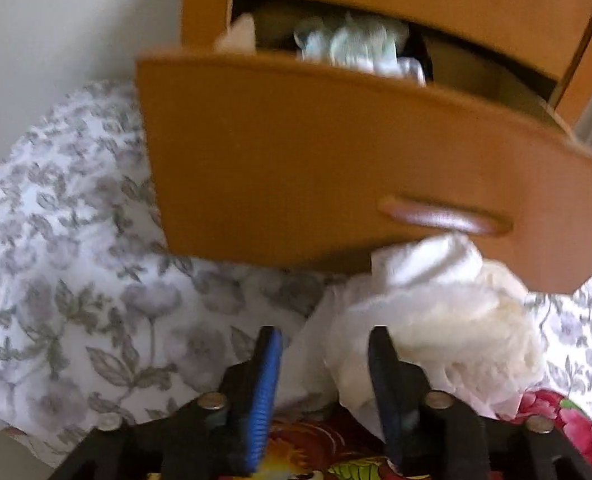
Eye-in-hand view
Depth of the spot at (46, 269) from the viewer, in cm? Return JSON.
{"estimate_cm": 34.5}
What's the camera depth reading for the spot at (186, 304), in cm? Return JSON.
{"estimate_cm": 34.8}
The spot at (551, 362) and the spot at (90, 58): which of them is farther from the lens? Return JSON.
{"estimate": "spot at (90, 58)"}
